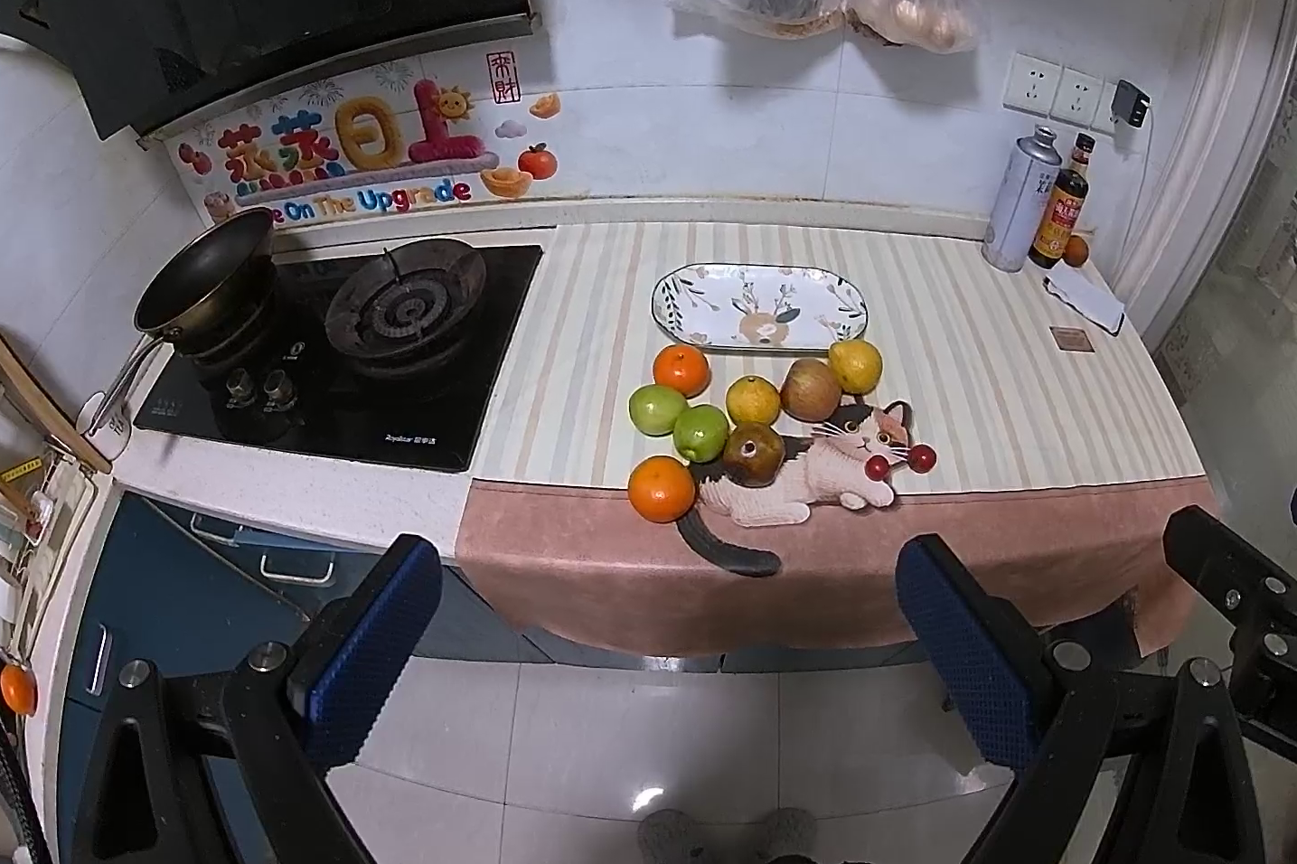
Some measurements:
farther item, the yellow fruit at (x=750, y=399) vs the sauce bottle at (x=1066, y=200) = sauce bottle
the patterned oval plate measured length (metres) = 0.283
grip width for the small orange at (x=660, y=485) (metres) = 0.063
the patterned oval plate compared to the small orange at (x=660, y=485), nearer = small orange
